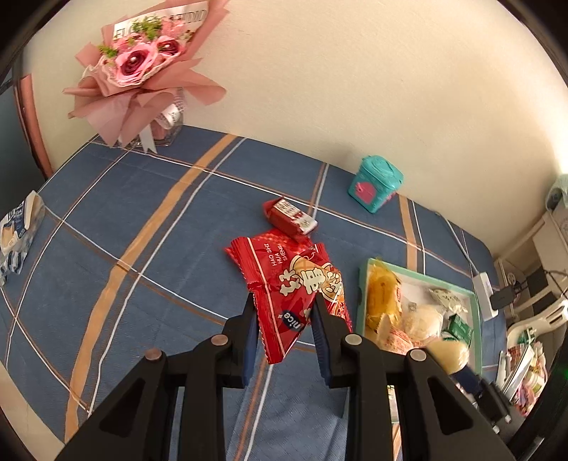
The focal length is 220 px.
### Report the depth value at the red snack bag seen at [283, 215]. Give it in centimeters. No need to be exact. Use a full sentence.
The camera sees the red snack bag seen at [283, 215] at a depth of 31 centimeters.

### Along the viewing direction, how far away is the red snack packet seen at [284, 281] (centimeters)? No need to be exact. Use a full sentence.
The distance between the lens and the red snack packet seen at [284, 281] is 11 centimeters.

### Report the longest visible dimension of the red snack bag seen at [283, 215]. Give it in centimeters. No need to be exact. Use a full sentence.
Lengthwise, the red snack bag seen at [283, 215] comes in at around 8 centimeters.

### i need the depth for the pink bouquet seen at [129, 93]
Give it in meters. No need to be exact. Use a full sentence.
Relative to the camera, the pink bouquet seen at [129, 93] sits at a depth of 0.24 meters.

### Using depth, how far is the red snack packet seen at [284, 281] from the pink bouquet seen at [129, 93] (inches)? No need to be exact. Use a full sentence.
The estimated distance from the pink bouquet seen at [129, 93] to the red snack packet seen at [284, 281] is 16 inches.

